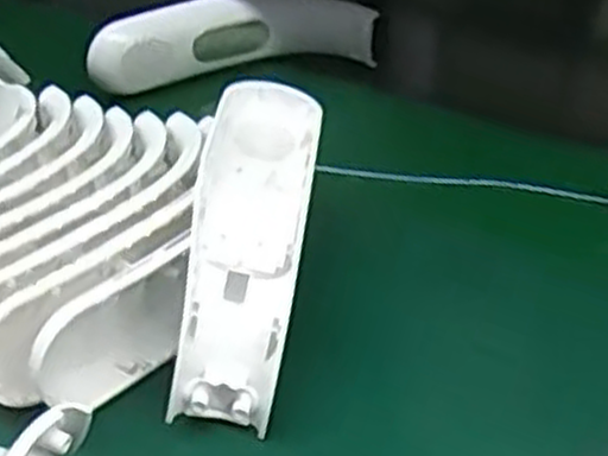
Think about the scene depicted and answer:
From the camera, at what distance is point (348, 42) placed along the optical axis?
0.682 m

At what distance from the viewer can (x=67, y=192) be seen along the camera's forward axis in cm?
46.6

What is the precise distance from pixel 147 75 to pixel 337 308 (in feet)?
0.891

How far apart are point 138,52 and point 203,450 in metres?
0.332

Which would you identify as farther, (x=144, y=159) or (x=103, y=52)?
(x=103, y=52)

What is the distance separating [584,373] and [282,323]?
16.8 centimetres

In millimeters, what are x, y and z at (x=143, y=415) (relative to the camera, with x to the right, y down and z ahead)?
(-69, 80, 405)

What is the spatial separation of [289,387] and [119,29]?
0.318 metres

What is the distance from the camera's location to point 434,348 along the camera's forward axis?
0.464 m

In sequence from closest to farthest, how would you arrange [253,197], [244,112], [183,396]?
[183,396], [253,197], [244,112]

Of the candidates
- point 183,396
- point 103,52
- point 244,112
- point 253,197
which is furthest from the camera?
point 103,52

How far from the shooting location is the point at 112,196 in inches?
18.31

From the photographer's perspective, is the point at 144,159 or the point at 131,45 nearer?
the point at 144,159

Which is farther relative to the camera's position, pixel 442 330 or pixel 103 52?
pixel 103 52

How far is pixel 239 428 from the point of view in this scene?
40.3 centimetres

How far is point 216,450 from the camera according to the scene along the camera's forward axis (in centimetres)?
39.6

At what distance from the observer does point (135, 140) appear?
0.513m

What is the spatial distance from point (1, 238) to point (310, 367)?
0.500 feet

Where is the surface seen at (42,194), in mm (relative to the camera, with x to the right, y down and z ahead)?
(-126, -16, 462)

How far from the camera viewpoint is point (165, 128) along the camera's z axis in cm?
52.8

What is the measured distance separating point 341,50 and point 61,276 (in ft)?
1.084

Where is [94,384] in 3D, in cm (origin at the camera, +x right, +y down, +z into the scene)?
(-9.0, 6.7, 40.6)

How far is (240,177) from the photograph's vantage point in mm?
461
